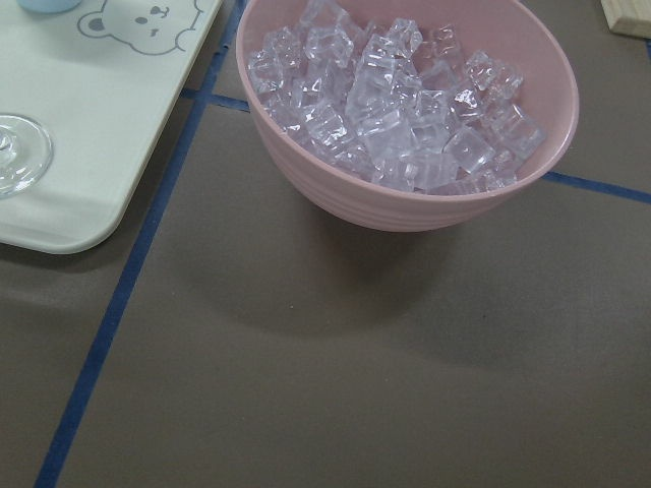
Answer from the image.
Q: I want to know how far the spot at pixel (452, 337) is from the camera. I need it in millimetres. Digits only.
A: 301
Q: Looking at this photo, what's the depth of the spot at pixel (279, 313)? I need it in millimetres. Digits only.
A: 293
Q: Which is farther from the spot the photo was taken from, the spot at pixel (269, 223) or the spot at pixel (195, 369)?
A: spot at pixel (269, 223)
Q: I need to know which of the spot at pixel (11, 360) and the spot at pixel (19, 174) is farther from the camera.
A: spot at pixel (19, 174)
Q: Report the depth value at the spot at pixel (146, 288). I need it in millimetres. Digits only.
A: 289
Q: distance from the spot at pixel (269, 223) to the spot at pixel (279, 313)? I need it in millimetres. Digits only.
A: 65
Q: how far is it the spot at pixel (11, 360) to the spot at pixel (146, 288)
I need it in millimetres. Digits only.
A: 80
